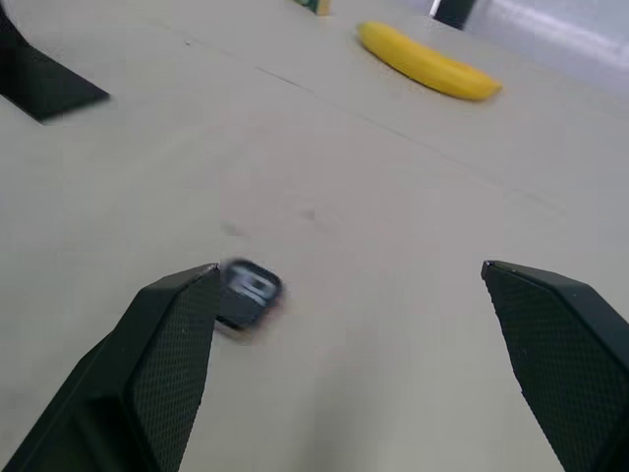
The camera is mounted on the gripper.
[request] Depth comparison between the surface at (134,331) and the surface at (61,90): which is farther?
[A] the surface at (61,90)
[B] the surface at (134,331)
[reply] [A] the surface at (61,90)
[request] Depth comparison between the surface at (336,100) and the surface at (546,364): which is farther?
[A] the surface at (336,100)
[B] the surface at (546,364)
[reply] [A] the surface at (336,100)
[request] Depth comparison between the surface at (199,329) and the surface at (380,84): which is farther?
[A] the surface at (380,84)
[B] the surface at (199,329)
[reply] [A] the surface at (380,84)
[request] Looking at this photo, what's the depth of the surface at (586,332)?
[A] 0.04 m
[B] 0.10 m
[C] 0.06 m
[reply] [C] 0.06 m
